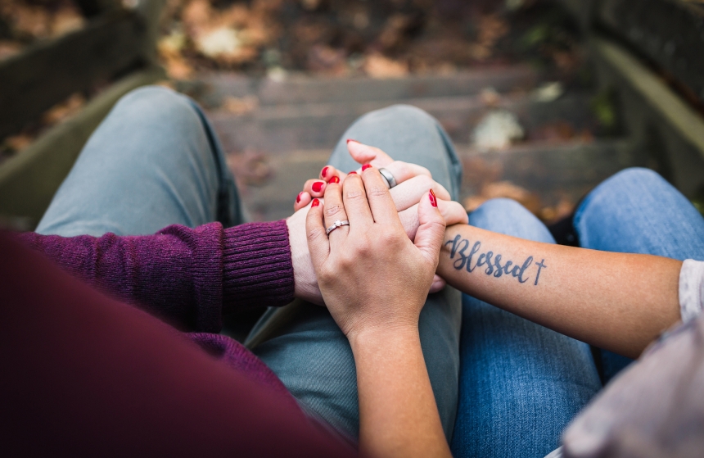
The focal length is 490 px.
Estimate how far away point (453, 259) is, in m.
0.533
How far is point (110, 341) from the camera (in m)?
0.288
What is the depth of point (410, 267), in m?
0.439
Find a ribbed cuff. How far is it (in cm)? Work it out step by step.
Location: (257, 266)
Edges: (251, 306), (263, 223)
Span in the image = sqrt((263 - 251)**2 + (306 - 223)**2) = 84 px
True span ~ 8.5 cm
Distance from the camera = focal length * true span / span in the image = 490 * 8.5 / 84 = 49.6 cm
